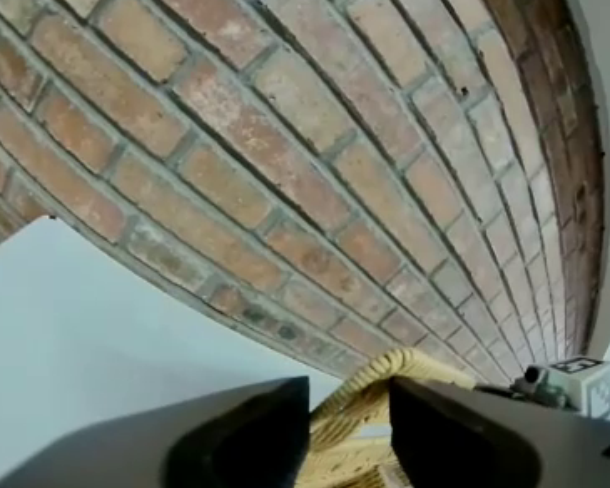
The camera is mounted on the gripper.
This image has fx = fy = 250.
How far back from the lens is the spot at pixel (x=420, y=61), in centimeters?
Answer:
Somewhere near 22.5 cm.
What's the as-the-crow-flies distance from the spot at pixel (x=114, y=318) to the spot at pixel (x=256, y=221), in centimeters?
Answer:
I'd say 18.3 cm.
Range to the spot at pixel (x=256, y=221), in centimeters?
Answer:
Depth: 28.6 cm.
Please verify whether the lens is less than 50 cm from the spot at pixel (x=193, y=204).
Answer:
yes
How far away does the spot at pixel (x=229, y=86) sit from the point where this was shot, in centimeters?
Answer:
About 22.3 cm.
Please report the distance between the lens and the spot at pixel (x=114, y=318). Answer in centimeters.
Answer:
It's about 23.1 cm away.
